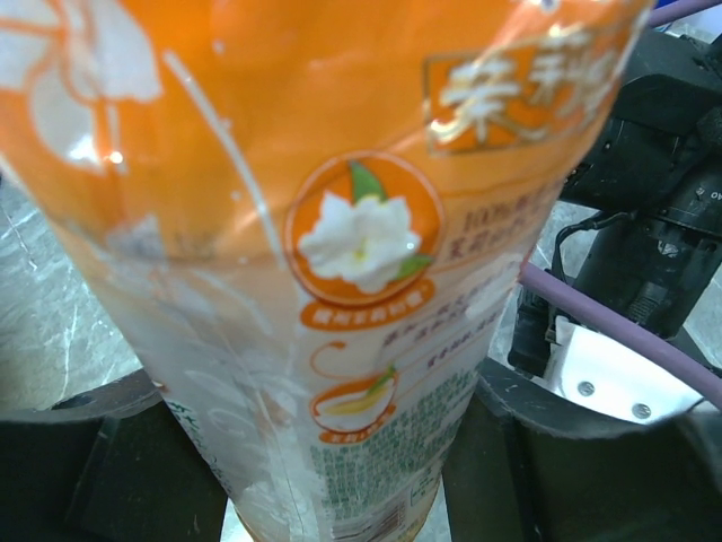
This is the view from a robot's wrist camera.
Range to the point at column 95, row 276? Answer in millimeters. 52
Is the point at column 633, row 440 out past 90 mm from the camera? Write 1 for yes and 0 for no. 0
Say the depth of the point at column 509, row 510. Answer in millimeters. 70
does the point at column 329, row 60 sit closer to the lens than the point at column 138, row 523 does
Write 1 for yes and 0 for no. 1
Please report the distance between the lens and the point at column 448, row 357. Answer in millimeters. 66
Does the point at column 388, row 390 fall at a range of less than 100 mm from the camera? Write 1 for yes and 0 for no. 1
